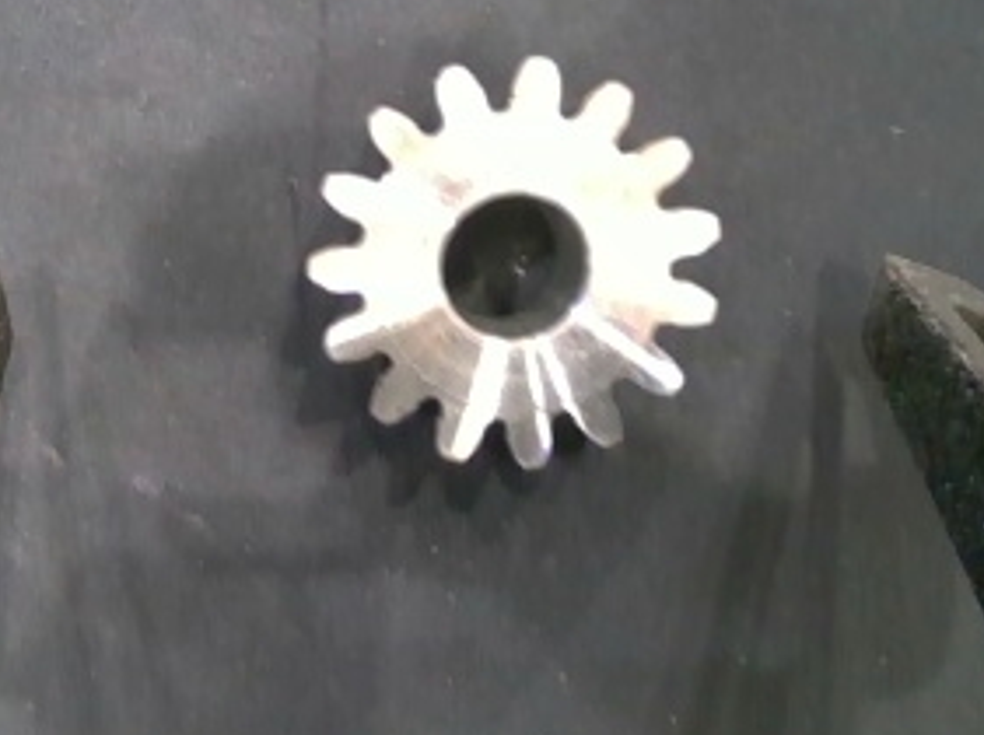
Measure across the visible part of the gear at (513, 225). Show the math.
True size ≈ 3.8 cm
Endpoints: (504, 434), (521, 67)
Size in the image = √((521 - 504)² + (434 - 67)²) = 367 px
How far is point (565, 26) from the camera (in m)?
0.14
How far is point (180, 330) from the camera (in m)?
0.14
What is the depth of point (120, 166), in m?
0.14
